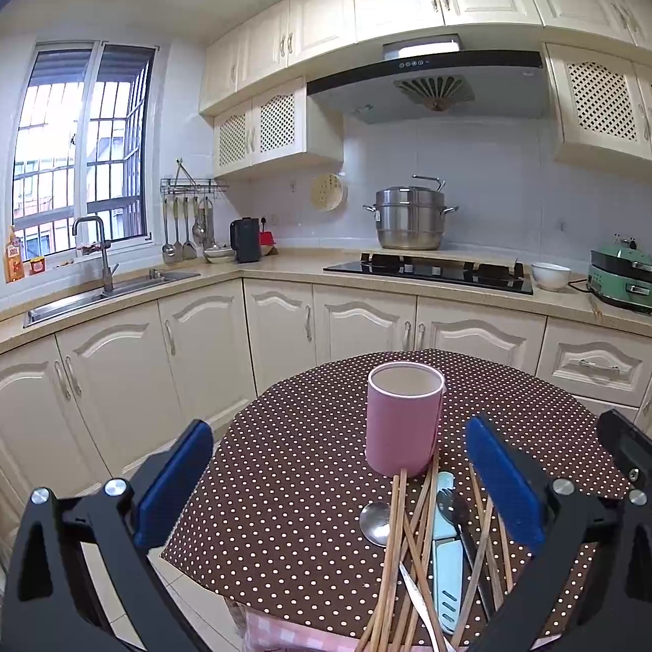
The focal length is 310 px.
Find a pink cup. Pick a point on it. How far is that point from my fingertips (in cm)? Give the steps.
Where the fingertips would meet: at (337, 415), depth ≈ 13.1 cm
Pink cup: at (403, 421), depth ≈ 29.3 cm
Forward = object depth − fingertip depth = 29.3 − 13.1 = 16.2 cm
Right of the fingertips ≈ 6.5 cm
Down from the fingertips ≈ 5.2 cm
Distance = √(forward² + right² + down²) = √(16.2² + 6.5² + 5.2²) = 18.2 cm
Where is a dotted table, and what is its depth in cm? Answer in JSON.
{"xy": [294, 450], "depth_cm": 36.5}
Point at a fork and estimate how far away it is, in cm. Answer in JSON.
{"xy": [446, 501], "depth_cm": 26.7}
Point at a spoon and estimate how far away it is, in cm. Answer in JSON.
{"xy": [375, 520], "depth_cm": 25.9}
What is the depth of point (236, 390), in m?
1.43
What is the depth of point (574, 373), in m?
0.71
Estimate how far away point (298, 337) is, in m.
1.26
